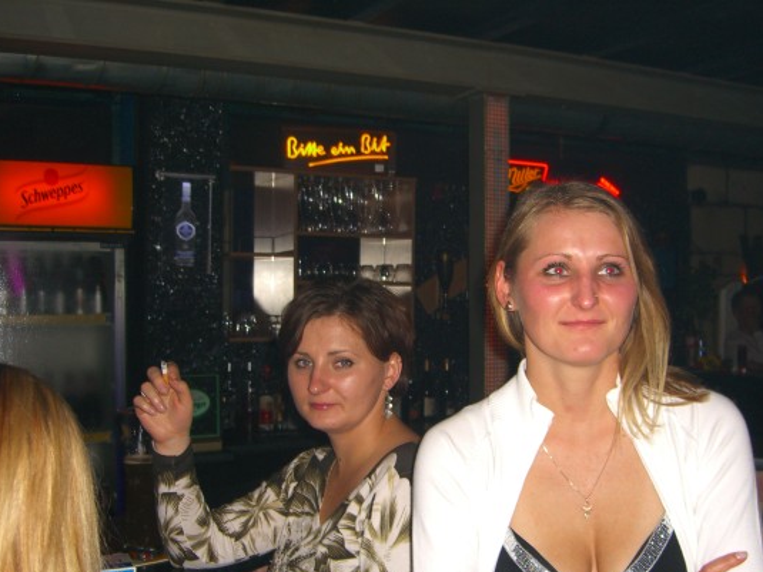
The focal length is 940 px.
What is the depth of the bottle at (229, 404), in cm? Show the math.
Edge pixels: (228, 360), (228, 438)
Actual span ≈ 31.7 cm
Apparent span = 438 − 360 = 78 px
Distance = focal length × actual span ÷ apparent span = 940 × 31.7 ÷ 78 = 382.0 cm
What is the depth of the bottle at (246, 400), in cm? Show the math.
Edge pixels: (247, 359), (247, 441)
Actual span ≈ 33.3 cm
Apparent span = 441 − 359 = 82 px
Distance = focal length × actual span ÷ apparent span = 940 × 33.3 ÷ 82 = 381.7 cm
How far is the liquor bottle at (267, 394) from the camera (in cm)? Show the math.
Edge pixels: (266, 364), (265, 433)
Actual span ≈ 28.8 cm
Apparent span = √((266 − 265)² + (433 − 364)²) = 69 px
Distance = focal length × actual span ÷ apparent span = 940 × 28.8 ÷ 69 = 392.3 cm
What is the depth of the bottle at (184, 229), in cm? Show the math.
Edge pixels: (186, 180), (185, 267)
Actual span ≈ 34.9 cm
Apparent span = √((186 − 185)² + (267 − 180)²) = 87 px
Distance = focal length × actual span ÷ apparent span = 940 × 34.9 ÷ 87 = 377.1 cm
